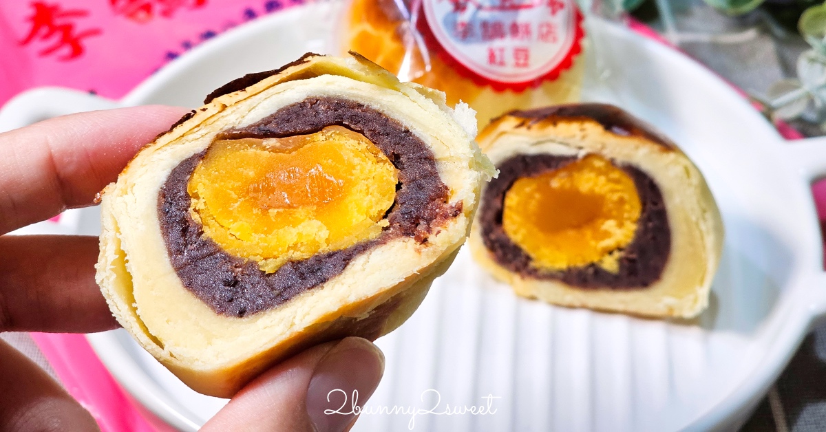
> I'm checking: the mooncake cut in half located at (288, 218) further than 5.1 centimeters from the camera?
Yes.
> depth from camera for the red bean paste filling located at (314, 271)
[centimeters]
That's 11.1 centimeters.
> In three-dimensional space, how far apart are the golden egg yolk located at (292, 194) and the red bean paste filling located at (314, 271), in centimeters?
It's about 1.2 centimeters.
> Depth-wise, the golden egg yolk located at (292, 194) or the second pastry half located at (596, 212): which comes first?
Looks like the golden egg yolk.
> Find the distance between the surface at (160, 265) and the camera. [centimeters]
11.1 centimeters or so.
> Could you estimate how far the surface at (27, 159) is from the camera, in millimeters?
Estimated at 136 millimeters.
